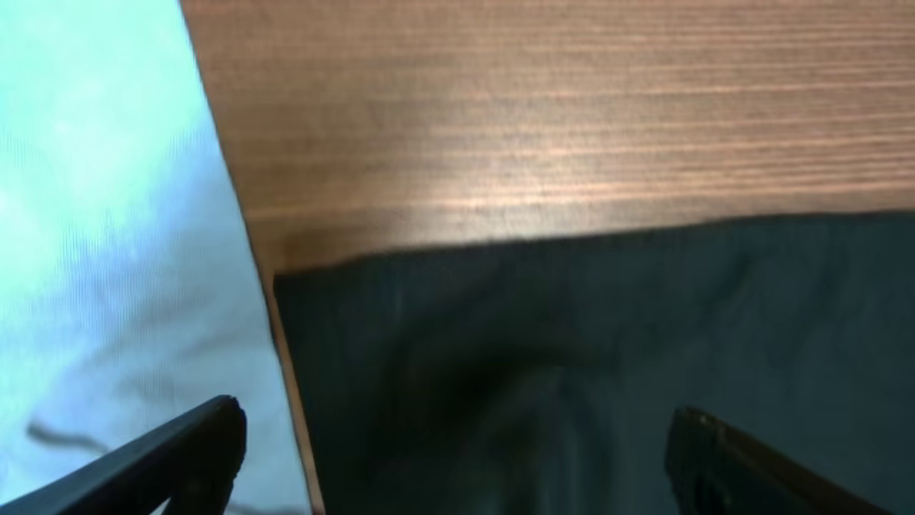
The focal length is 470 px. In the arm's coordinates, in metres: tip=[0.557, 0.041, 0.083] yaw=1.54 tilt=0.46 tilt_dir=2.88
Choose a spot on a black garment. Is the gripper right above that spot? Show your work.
Black garment: at (501, 362)
Spot straight below the gripper: (432, 342)
Offset right in the image ≈ 0.026 m
Offset up in the image ≈ -0.008 m
Image right, in the arm's axes = (cos(yaw), sin(yaw)) = (cos(1.54), sin(1.54)) = (0.031, 1.000)
Image up, in the arm's axes = (-sin(yaw), cos(yaw)) = (-1.000, 0.031)
Move = offset right · image right + offset up · image up = 0.026 · (0.031, 1.000) + (-0.008) · (-1.000, 0.031) = (0.009, 0.026) m
New position = tip + move = (0.557, 0.041) + (0.009, 0.026) = (0.566, 0.067) m
Distance to move = √(0.009² + 0.026²) = 0.028 m
Lined up (within 0.02 m)? 0.028 ≥ 0.02, so no
